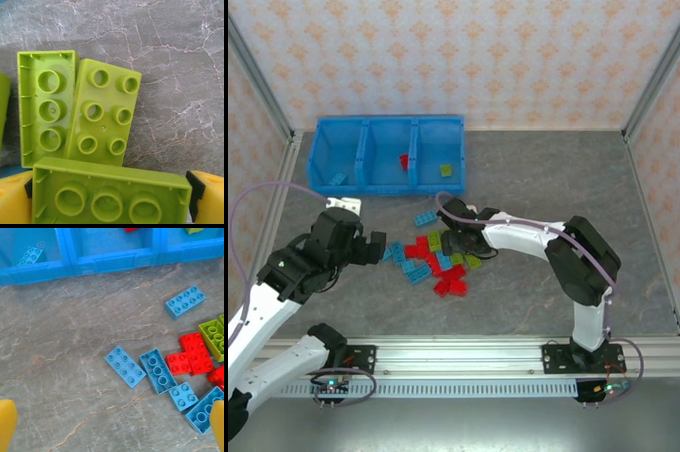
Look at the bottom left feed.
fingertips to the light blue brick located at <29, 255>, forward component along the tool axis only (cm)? 35 cm
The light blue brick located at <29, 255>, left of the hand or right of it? left
